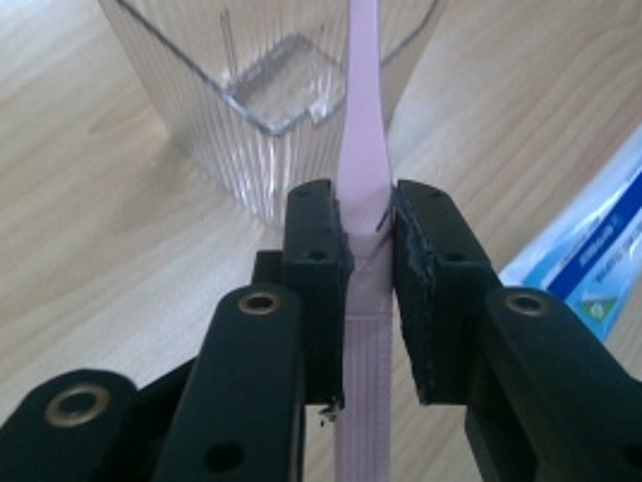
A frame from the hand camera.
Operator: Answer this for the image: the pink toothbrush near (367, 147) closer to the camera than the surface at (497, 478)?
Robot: nope
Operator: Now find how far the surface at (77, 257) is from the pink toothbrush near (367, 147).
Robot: 199 mm
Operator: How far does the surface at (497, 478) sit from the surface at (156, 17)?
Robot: 210 mm
